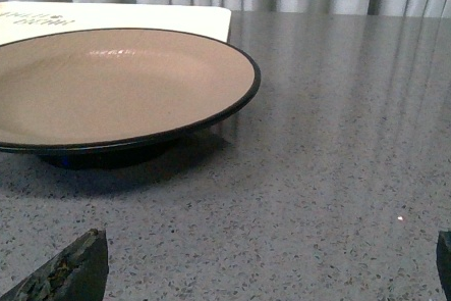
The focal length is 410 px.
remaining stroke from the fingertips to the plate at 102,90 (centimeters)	23.0
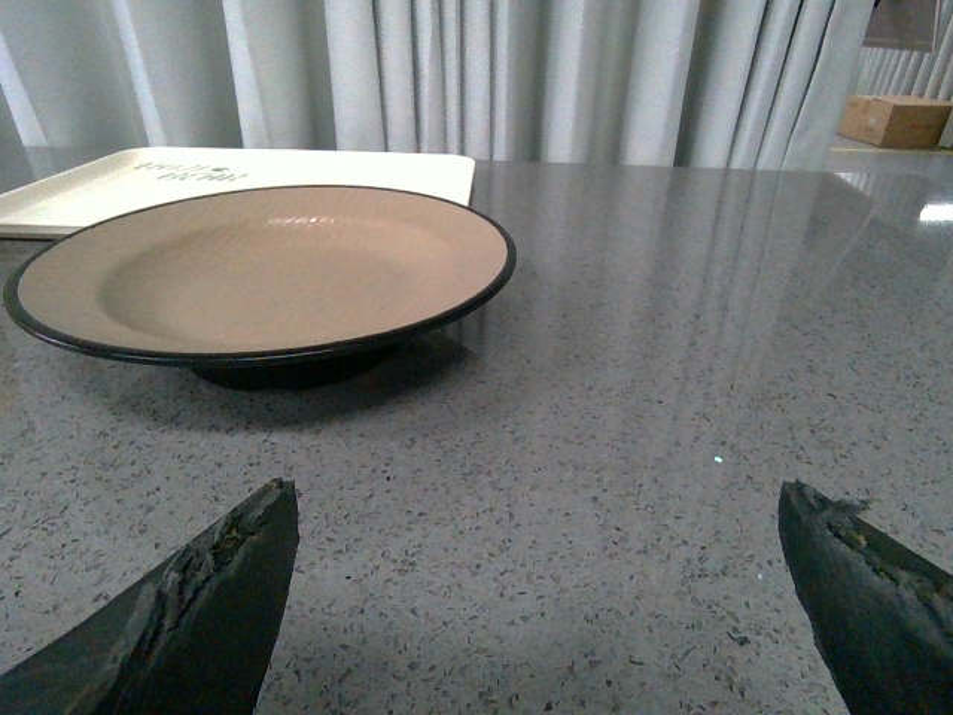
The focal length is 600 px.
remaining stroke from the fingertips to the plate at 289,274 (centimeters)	23.4
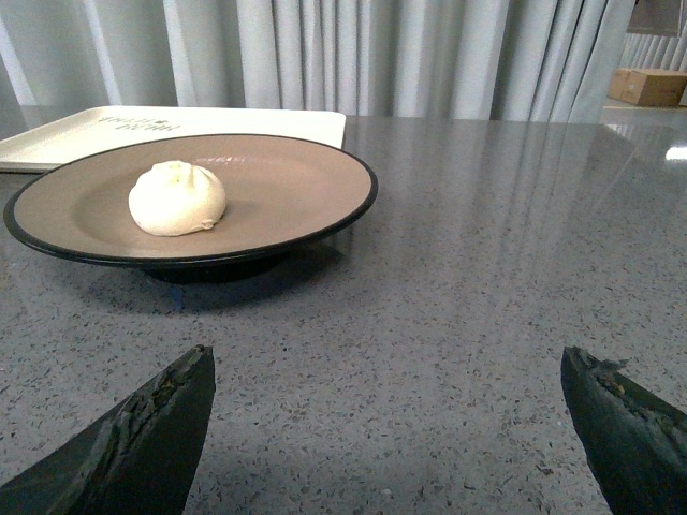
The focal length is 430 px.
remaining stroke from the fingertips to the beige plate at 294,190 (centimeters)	23.6
